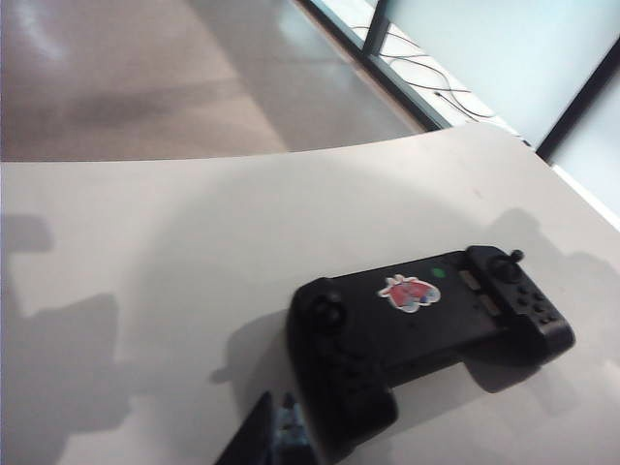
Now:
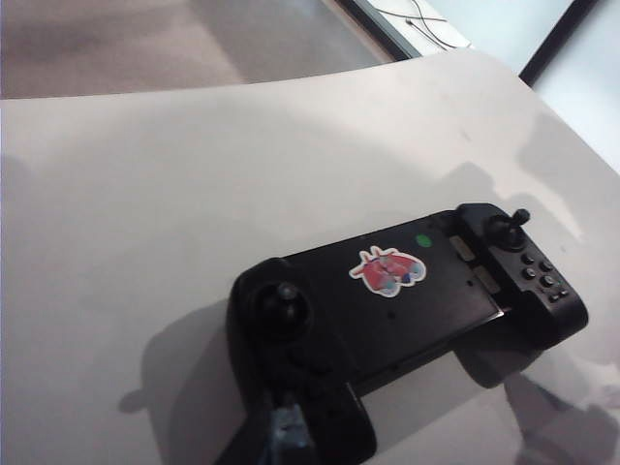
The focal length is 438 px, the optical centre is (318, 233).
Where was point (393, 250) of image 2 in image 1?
[414, 278]
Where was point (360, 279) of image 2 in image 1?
[388, 298]
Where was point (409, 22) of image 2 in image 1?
[437, 94]
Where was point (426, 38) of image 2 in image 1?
[454, 107]
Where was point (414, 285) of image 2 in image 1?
[430, 305]
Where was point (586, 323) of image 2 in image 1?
[573, 343]
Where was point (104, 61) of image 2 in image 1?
[164, 127]
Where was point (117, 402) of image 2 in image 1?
[209, 376]
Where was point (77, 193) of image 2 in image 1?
[179, 229]
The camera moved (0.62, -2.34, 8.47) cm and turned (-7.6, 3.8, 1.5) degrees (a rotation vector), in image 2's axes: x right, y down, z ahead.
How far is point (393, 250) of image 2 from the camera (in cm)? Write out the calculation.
Same point in image 1: (414, 278)
Lens distortion: small
With the camera's turn undone = (414, 278) rotated by (7.6, -3.8, -1.5) degrees = (384, 217)
Parallax in y = 217 - 250 = -33 px
Pixels from centre = 217 - 233 = -16 px
Depth = (focal length × move down - pixels from centre × move ahead) / parallax = (438 × (-2.34) - (-16) × 8.47) / (-33) = (-1024.92 - (-135.52)) / (-33) = -889.4 / (-33) = 27.0 cm
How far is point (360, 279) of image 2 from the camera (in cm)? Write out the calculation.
Same point in image 1: (388, 298)
Lens distortion: small
With the camera's turn undone = (388, 298) rotated by (7.6, -3.8, -1.5) degrees = (359, 238)
Parallax in y = 238 - 279 = -41 px
Pixels from centre = 238 - 233 = 5 px
Depth = (focal length × move down - pixels from centre × move ahead) / parallax = (438 × (-2.34) - 5 × 8.47) / (-41) = (-1024.92 - 42.35) / (-41) = -1067.27 / (-41) = 26.0 cm
